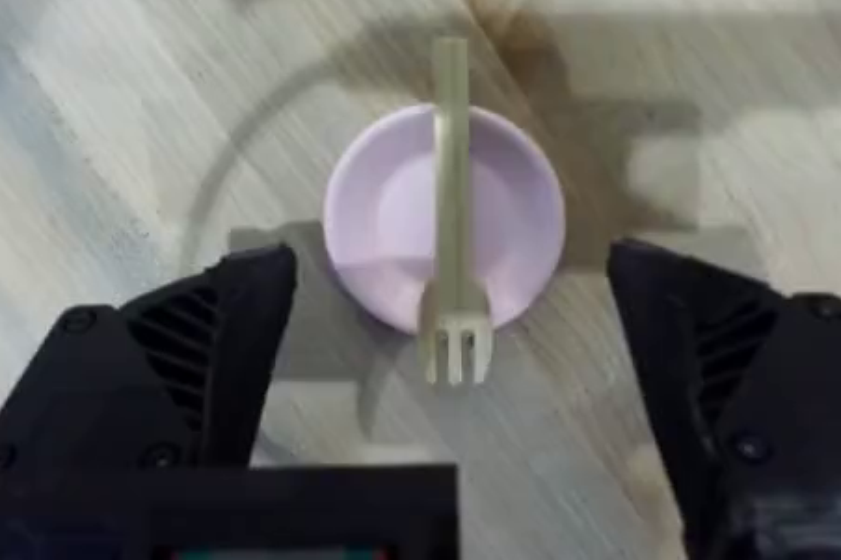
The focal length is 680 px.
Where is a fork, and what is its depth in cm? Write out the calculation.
Pixel: (453, 307)
Endpoints: (455, 38), (455, 384)
Size in pixels = 384 - 38 = 346 px
True size ≈ 11.4 cm
Distance from the camera = focal length × true size / size in pixels = 680 × 11.4 / 346 = 22.4 cm
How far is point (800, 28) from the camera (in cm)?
21.6
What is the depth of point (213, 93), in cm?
23.2
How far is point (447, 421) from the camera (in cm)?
25.0
